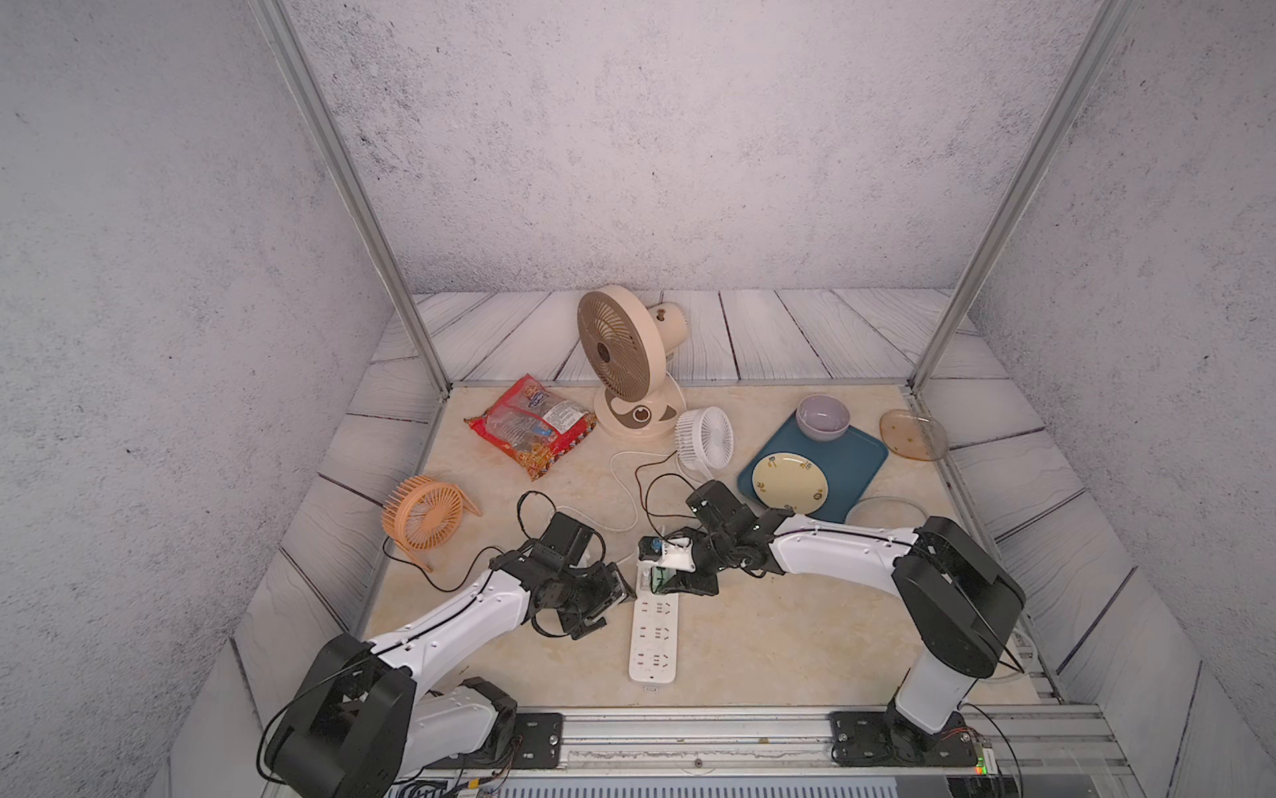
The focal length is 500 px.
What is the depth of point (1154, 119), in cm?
67.3
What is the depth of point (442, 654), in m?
0.479
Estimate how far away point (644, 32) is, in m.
0.745
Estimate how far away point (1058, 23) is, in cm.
73.7
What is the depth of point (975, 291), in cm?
104.7
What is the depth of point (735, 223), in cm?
97.0
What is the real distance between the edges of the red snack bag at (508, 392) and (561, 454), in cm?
21.8
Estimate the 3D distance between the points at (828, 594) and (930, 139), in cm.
80.4
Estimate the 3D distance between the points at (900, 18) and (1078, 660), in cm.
103.2
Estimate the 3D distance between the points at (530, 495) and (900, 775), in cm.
66.5
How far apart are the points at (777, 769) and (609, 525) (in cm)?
47.9
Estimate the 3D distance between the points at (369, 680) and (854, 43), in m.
1.021
